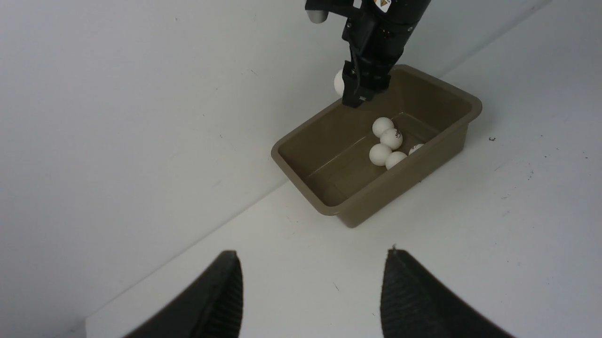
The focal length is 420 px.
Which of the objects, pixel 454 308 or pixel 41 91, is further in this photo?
pixel 41 91

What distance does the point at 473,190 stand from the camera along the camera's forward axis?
65.1cm

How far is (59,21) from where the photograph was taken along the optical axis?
20.52 inches

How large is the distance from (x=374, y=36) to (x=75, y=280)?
0.625 m

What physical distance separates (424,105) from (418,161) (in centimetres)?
16.1

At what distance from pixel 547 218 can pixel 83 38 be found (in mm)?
655

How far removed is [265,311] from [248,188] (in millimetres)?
242

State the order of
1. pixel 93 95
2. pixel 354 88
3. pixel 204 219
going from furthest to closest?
1. pixel 204 219
2. pixel 93 95
3. pixel 354 88

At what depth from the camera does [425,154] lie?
643 mm

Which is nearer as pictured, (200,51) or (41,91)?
(41,91)

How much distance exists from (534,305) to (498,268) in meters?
0.062

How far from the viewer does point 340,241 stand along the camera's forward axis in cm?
67.7

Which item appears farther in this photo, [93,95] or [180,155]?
[180,155]

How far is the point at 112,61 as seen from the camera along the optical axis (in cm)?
57.3

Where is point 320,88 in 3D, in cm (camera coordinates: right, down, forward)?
(3.0, -15.3, 75.5)

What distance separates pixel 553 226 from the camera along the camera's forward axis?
567 millimetres

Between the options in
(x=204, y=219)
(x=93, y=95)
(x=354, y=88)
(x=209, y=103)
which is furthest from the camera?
(x=204, y=219)

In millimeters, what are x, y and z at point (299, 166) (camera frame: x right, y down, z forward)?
(-6, -14, 786)

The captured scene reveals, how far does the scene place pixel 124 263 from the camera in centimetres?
74.9

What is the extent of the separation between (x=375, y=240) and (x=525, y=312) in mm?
220

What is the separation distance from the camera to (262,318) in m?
0.633

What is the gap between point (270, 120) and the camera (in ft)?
2.431

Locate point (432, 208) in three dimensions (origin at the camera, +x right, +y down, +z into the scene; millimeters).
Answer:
(200, 53, 656)
